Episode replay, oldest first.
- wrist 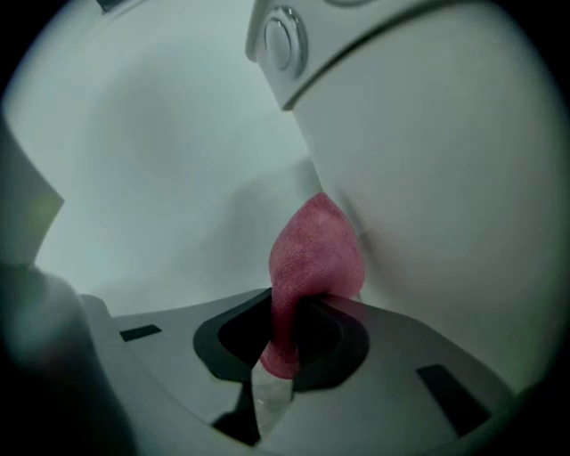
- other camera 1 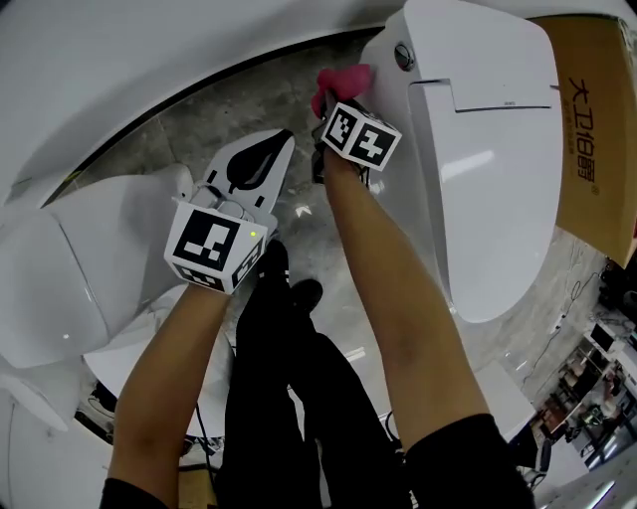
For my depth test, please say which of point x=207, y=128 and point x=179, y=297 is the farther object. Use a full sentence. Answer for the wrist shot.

Ranking point x=207, y=128 and point x=179, y=297 by depth, the farther comes out as point x=179, y=297.

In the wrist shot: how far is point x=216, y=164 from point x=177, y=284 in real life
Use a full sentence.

The estimated distance from point x=216, y=164 to point x=177, y=284 is 10.6 inches.

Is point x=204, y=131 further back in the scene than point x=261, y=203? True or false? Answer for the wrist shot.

False

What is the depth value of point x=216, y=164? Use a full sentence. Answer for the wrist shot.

The range from the camera to point x=216, y=164 is 7.2 inches.

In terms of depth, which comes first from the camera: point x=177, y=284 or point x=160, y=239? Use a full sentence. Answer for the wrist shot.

When point x=177, y=284 and point x=160, y=239 are compared by distance to the camera, the closer is point x=160, y=239.

